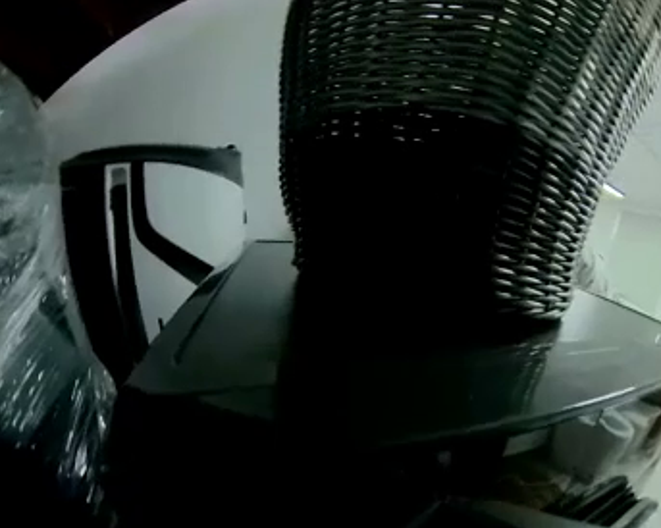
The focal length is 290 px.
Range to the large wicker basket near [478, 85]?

163 mm

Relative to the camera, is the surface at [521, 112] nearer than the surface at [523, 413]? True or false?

false

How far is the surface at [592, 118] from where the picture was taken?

166 mm

